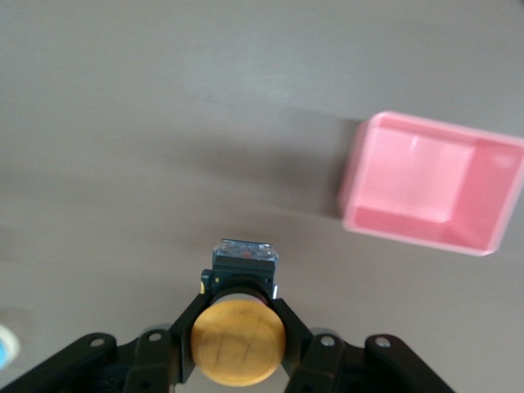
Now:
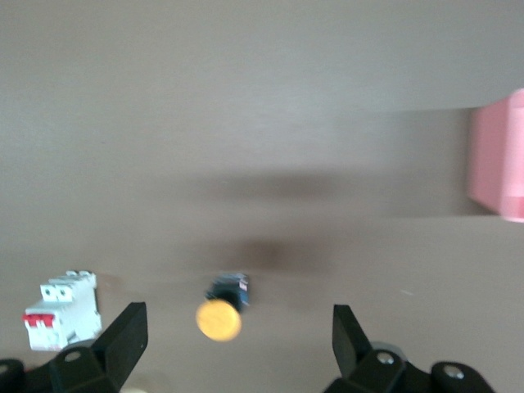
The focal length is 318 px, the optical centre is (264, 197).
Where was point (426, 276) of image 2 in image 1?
[286, 264]
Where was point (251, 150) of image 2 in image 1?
[142, 109]
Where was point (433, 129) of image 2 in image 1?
[317, 131]
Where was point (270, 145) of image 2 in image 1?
[162, 109]
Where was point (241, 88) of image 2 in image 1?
[141, 44]
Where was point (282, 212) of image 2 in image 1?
[162, 177]
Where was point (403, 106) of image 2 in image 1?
[294, 102]
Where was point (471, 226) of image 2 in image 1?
[333, 227]
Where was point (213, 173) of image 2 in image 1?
[100, 124]
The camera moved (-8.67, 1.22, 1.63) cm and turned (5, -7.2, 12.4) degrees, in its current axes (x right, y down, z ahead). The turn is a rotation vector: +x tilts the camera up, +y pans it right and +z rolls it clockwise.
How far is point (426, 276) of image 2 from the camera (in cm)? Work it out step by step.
In image 1: (286, 264)
Lens distortion: small
Without the rotation = (286, 264) rotated by (-5, 7.2, -12.4) degrees = (345, 284)
Shift in x = 345 - 426 = -81 px
Pixels from centre = 345 - 264 = 81 px
Depth = (focal length * move right - pixels from centre * move ahead) / shift = (318 * (-8.67) - 81 * 1.63) / (-81) = (-2757.06 - 132.03) / (-81) = -2889.09 / (-81) = 35.7 cm
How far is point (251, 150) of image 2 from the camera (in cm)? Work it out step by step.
In image 1: (142, 109)
Lens distortion: small
Without the rotation = (142, 109) rotated by (-5, 7.2, -12.4) degrees = (175, 163)
Shift in x = 175 - 251 = -76 px
Pixels from centre = 175 - 264 = -89 px
Depth = (focal length * move right - pixels from centre * move ahead) / shift = (318 * (-8.67) - (-89) * 1.63) / (-76) = (-2757.06 - (-145.07)) / (-76) = -2611.99 / (-76) = 34.4 cm
